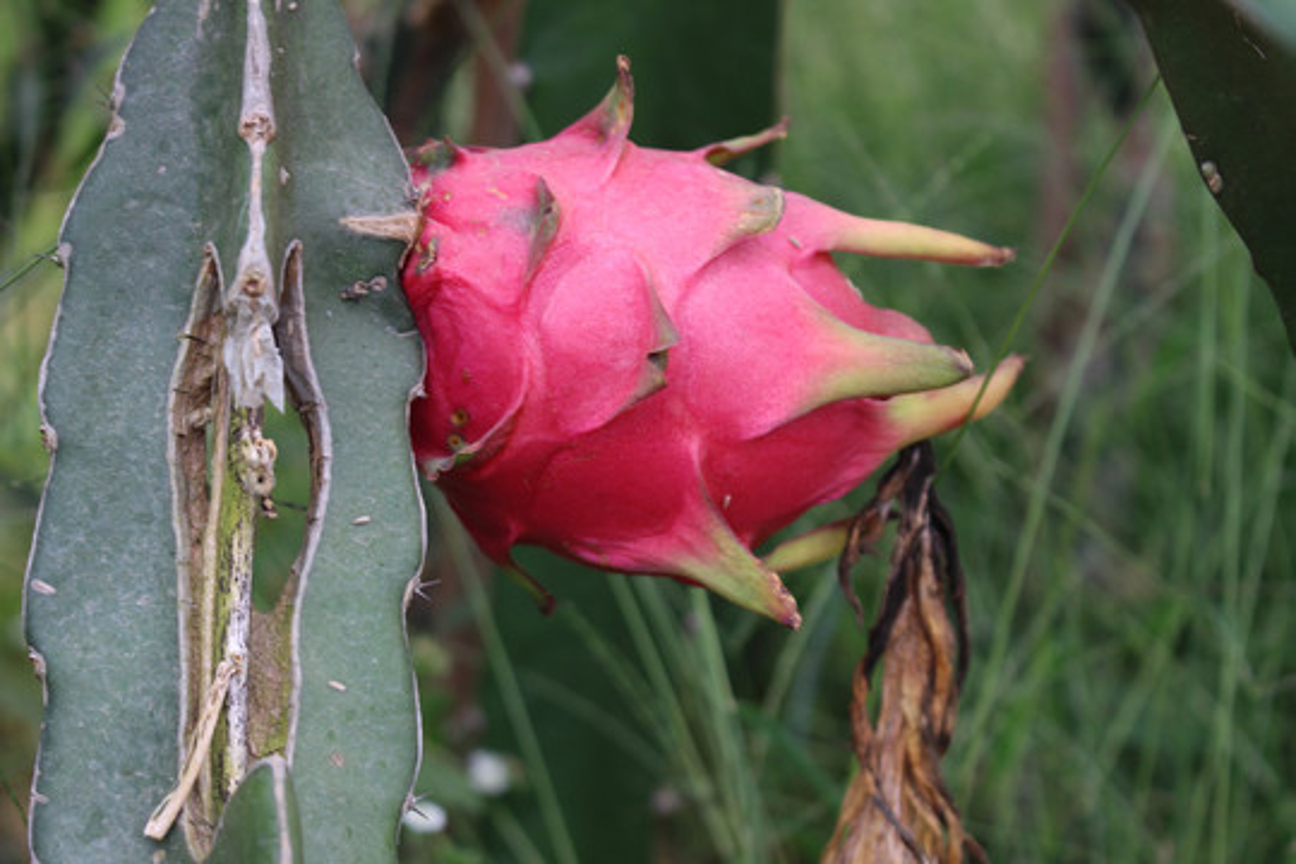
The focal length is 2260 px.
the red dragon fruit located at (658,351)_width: 99 millimeters
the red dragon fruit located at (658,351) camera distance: 493 millimeters
